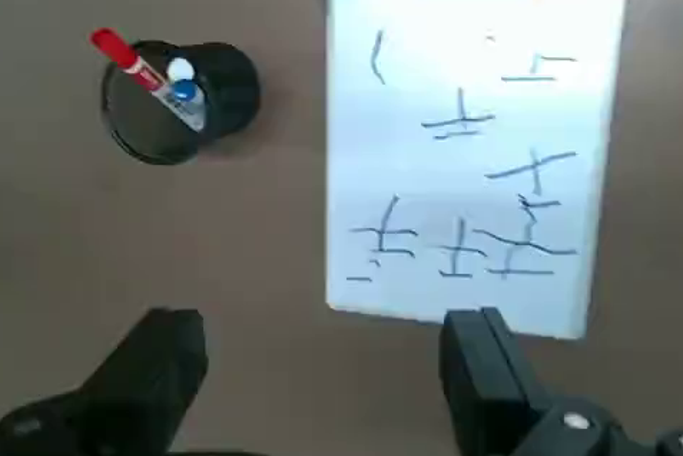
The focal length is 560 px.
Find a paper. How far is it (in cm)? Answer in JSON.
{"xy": [470, 99], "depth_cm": 44.1}
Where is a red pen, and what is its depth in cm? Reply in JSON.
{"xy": [105, 38], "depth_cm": 36.2}
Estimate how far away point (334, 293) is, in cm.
50.4
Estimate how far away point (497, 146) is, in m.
0.44
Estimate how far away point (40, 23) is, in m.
0.52
